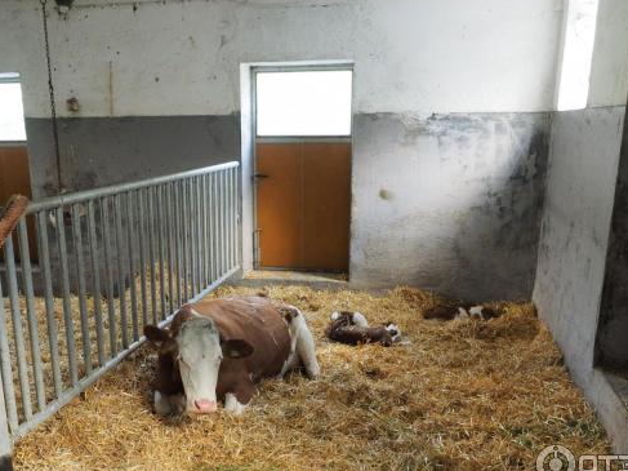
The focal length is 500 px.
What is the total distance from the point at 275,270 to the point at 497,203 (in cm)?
240

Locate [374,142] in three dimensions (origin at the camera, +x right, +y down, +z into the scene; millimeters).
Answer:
(574, -876, 4730)

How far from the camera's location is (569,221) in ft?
11.4

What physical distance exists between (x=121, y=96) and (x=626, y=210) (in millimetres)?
4687

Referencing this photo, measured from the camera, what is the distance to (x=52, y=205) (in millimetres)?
2388

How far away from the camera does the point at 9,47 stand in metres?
5.41

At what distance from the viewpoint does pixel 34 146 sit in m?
5.55

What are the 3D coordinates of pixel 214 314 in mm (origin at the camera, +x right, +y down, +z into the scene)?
(-599, 477, 3099)

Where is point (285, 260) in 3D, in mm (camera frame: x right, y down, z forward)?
(-302, 265, 5483)

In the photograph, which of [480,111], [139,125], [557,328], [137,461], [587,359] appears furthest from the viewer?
[139,125]

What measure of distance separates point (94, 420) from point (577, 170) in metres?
3.31

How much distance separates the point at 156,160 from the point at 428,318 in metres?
3.18

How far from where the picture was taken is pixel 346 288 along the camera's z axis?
5097 mm

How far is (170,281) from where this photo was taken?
346cm

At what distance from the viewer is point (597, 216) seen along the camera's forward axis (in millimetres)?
2827

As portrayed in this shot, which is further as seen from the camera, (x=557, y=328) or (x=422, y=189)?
(x=422, y=189)

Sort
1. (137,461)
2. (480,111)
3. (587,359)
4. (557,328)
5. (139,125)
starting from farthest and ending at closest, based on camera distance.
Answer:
(139,125) → (480,111) → (557,328) → (587,359) → (137,461)

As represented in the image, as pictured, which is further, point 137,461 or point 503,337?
point 503,337

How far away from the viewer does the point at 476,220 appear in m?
4.66

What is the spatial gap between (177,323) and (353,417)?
3.67ft

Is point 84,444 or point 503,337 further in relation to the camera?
point 503,337

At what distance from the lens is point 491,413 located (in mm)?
2802

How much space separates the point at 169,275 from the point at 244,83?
2351mm
